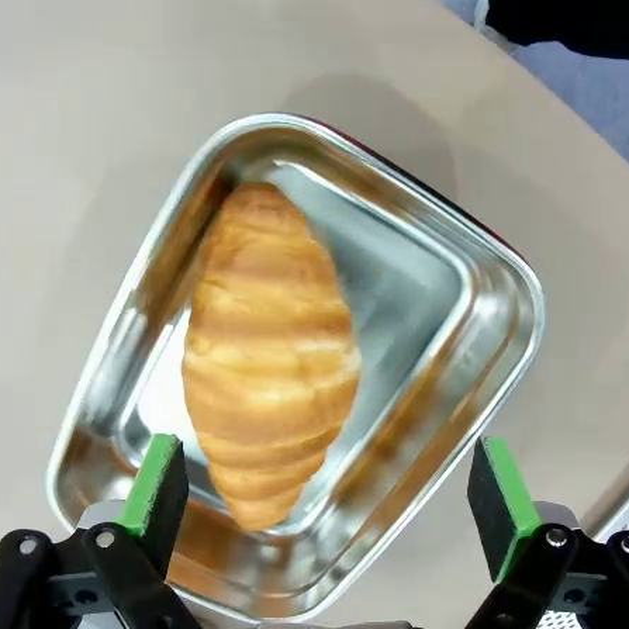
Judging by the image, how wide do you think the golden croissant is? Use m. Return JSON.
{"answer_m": 0.065}
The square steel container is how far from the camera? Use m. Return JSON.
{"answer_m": 0.183}
